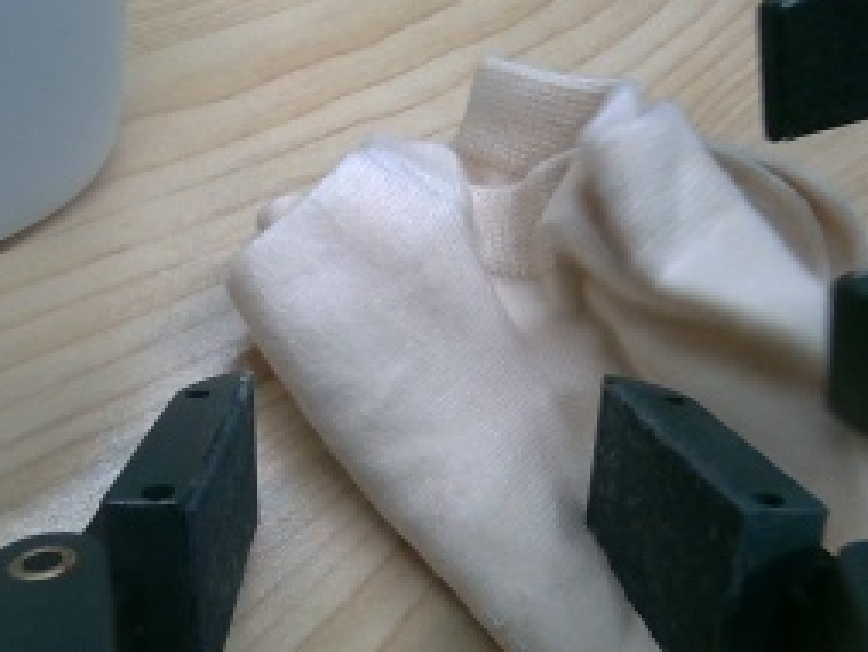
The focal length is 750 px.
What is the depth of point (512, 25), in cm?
19.1
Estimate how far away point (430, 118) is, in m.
0.166
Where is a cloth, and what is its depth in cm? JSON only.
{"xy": [554, 252], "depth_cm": 10.4}
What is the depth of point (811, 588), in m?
0.063
